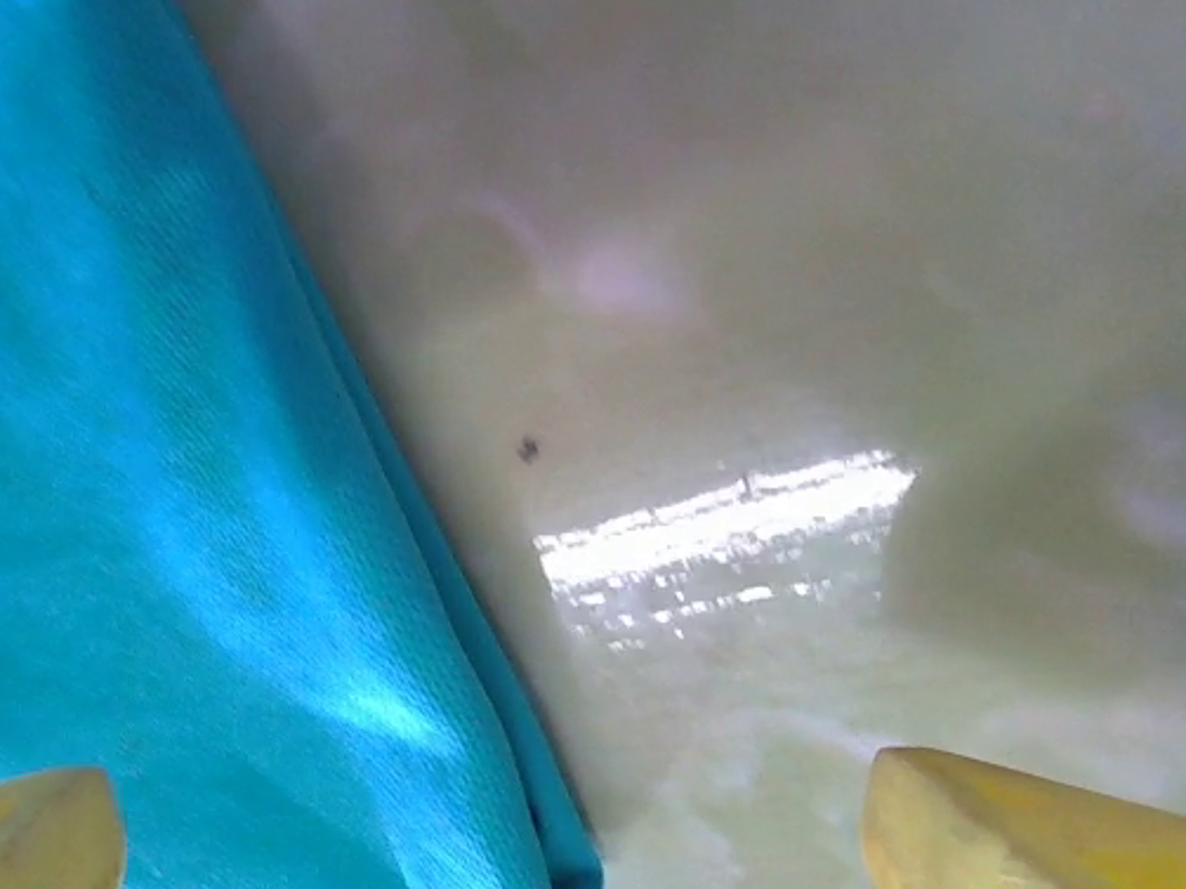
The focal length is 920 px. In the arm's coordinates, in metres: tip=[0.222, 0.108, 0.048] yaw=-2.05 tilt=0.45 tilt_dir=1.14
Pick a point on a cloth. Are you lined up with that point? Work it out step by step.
Cloth: at (67, 498)
Where the gripper would land: (609, 600)
Error right in the image ~ -0.086 m
Error up in the image ~ 0.004 m
Image right, in the arm's axes = (cos(yaw), sin(yaw)) = (cos(-2.05), sin(-2.05)) = (-0.461, -0.887)
Image up, in the arm's axes = (-sin(yaw), cos(yaw)) = (0.887, -0.461)
Move = error right * image right + error up * image up = -0.086 * (-0.461, -0.887) + 0.004 * (0.887, -0.461) = (0.043, 0.074) m
Target = tip + move = (0.222, 0.108) + (0.043, 0.074) = (0.265, 0.182) m
Length of the move = sqrt(0.043**2 + 0.074**2) = 0.086 m
Lined up (within 0.02 m)? 0.086 >= 0.02, so no
